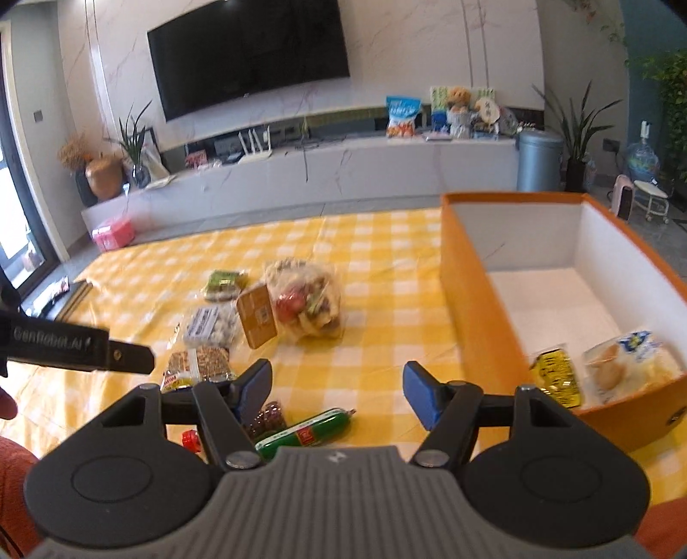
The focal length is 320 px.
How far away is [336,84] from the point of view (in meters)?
1.561

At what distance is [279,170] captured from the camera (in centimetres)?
165.9

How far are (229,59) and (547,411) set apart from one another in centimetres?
201.6

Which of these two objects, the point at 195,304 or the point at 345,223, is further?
the point at 345,223

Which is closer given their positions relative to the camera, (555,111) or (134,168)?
(555,111)

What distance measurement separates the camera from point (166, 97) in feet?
5.072

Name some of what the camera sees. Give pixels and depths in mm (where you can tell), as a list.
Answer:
- bread pack (631, 365)
- orange box (472, 343): 257 mm
- green sausage (308, 430): 243 mm
- yellow packet (557, 379): 213 mm
- pink box (114, 234): 1760 mm
- grey bin (539, 161): 1262 mm

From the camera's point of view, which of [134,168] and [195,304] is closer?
[195,304]

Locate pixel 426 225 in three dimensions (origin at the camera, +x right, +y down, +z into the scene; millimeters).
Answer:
(150, -110, 529)

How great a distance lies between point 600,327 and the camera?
0.288 m

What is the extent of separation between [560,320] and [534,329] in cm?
4.2

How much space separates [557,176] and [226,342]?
168.1cm

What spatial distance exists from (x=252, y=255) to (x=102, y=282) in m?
0.372

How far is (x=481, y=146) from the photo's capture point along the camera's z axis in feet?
4.764

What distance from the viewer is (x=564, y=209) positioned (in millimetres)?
336

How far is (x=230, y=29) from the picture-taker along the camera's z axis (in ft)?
4.234

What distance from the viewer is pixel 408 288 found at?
1.322 feet

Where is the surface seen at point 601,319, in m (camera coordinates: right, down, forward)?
(0.321, 0.035, 0.295)
